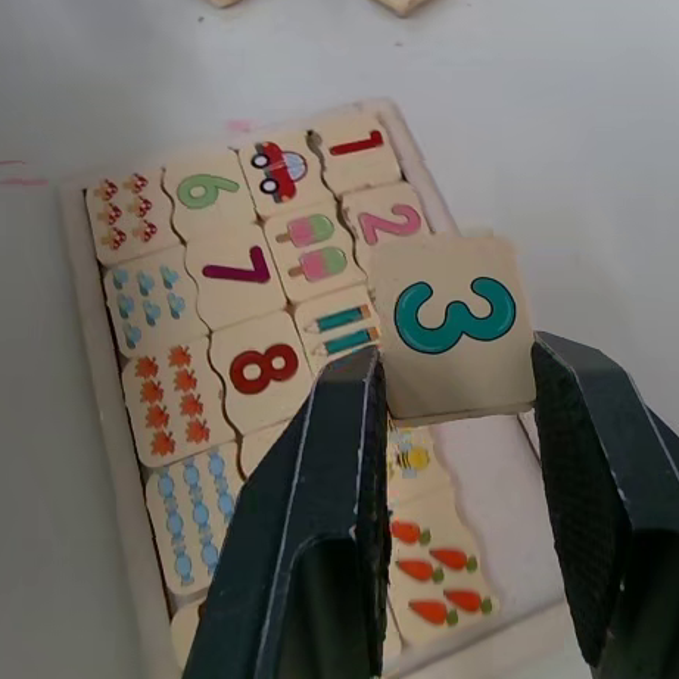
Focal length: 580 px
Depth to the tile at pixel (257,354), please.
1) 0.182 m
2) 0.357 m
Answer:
1) 0.182 m
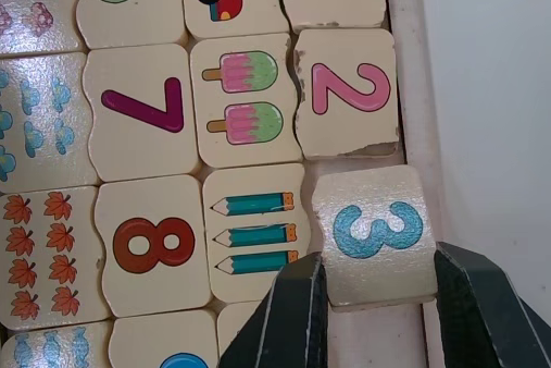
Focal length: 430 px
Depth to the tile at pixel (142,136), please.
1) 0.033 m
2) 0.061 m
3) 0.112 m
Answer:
3) 0.112 m
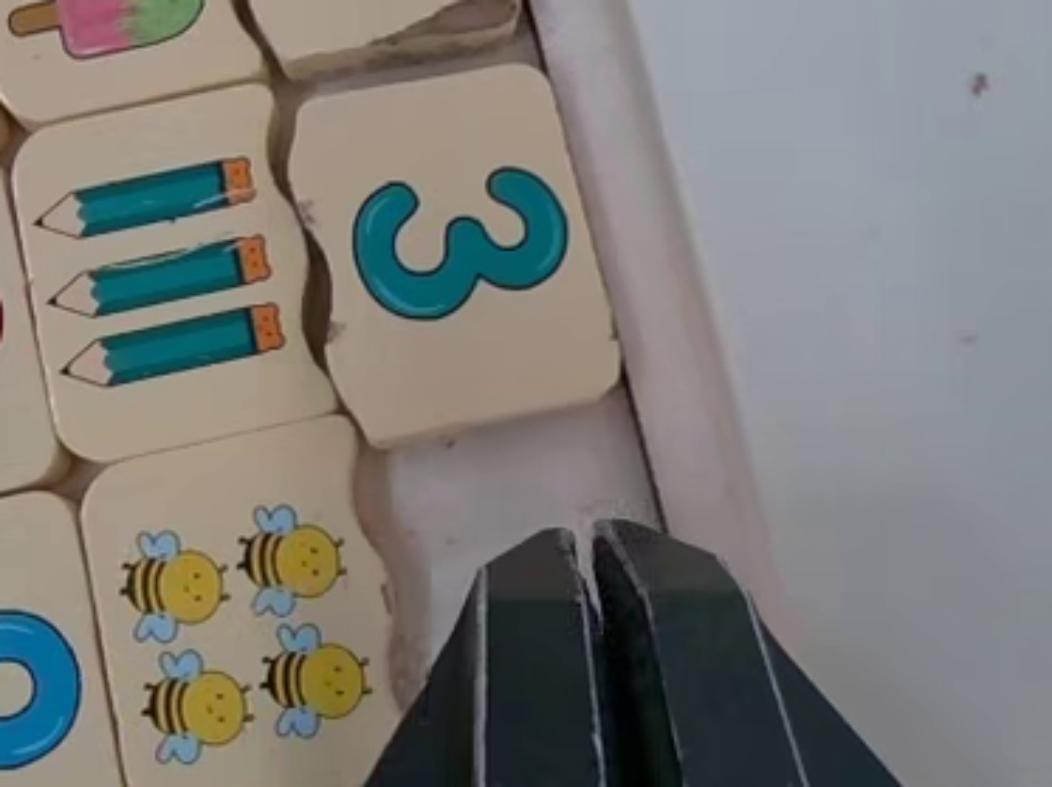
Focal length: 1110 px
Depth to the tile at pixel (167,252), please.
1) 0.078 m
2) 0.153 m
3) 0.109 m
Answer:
3) 0.109 m
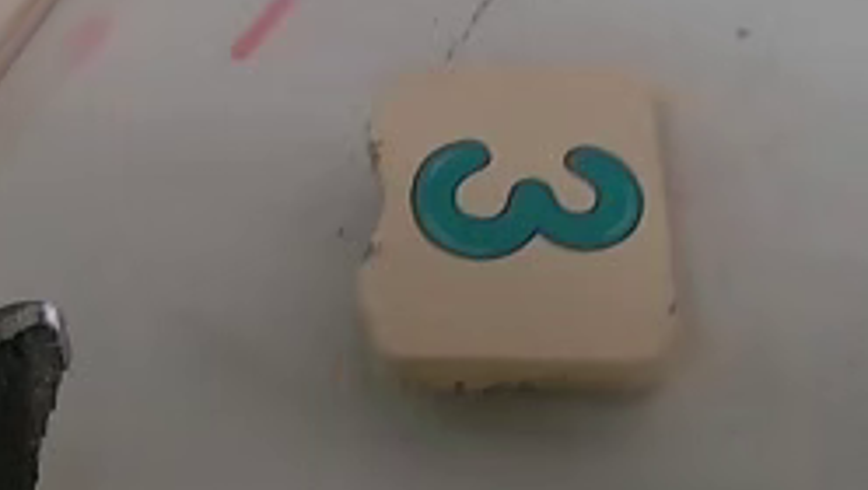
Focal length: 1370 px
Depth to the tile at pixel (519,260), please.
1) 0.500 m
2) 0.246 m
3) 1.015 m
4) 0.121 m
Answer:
4) 0.121 m
